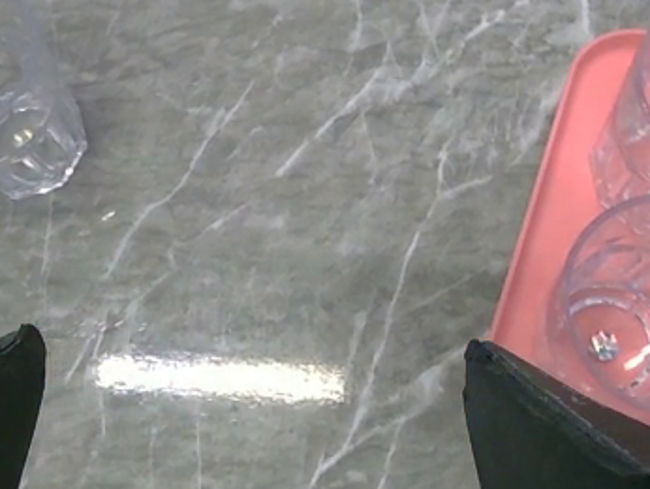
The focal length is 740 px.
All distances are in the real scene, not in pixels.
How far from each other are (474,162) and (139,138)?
178mm

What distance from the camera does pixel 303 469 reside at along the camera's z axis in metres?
0.34

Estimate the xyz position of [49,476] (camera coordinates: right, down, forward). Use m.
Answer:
(-0.133, 0.112, 0.343)

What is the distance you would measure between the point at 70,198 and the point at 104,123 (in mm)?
46

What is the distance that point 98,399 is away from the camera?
354 millimetres

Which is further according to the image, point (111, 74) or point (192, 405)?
point (111, 74)

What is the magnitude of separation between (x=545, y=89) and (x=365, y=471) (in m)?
0.22

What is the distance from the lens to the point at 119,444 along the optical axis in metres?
0.35

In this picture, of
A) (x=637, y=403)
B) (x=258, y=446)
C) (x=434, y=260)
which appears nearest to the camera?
(x=637, y=403)

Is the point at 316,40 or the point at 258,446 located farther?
the point at 316,40

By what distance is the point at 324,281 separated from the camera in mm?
368

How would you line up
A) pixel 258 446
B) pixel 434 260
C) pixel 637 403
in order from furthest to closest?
pixel 434 260, pixel 258 446, pixel 637 403

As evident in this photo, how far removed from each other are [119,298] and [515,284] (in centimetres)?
19.7

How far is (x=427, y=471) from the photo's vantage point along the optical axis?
33.9 cm

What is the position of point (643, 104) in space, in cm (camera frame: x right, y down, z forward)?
(12.2, -5.4, 29.1)

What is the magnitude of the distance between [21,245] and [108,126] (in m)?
0.08

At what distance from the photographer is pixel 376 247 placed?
372mm

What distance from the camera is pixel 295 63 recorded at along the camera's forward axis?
1.333 ft

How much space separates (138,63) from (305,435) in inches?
8.82

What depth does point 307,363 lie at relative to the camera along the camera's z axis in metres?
0.36

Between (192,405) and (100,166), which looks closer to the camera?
(192,405)

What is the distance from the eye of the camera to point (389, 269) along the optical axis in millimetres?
369

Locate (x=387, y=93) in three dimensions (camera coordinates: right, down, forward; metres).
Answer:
(0.033, -0.081, 0.398)
